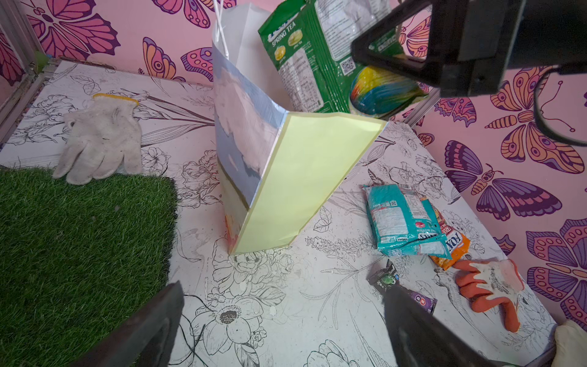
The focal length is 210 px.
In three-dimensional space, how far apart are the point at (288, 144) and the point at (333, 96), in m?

about 0.074m

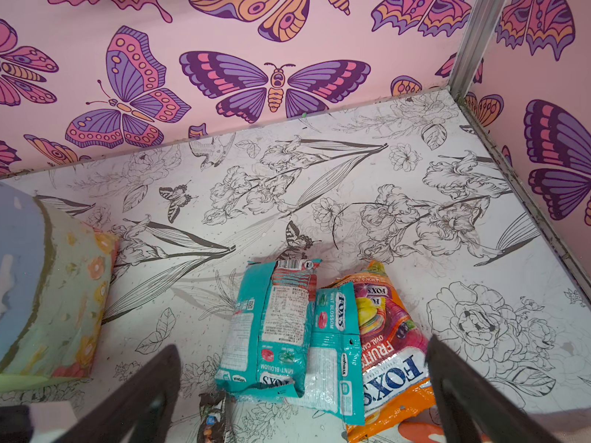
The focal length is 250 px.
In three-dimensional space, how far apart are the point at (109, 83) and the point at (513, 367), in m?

about 0.783m

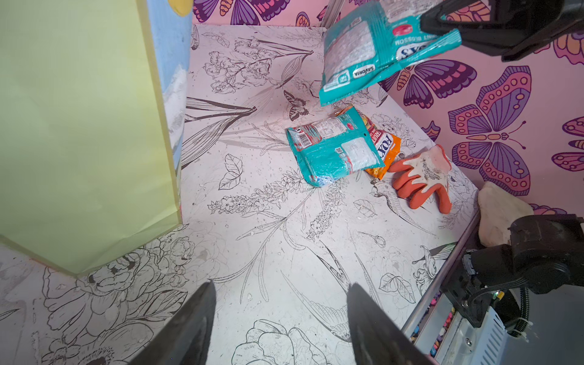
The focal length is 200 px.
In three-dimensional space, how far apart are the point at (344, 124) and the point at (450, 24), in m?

about 0.227m

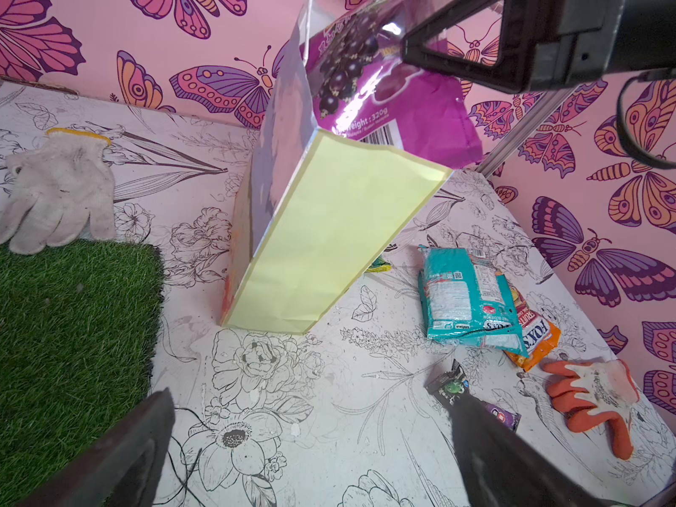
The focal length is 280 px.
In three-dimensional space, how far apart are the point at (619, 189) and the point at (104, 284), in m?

about 0.996m

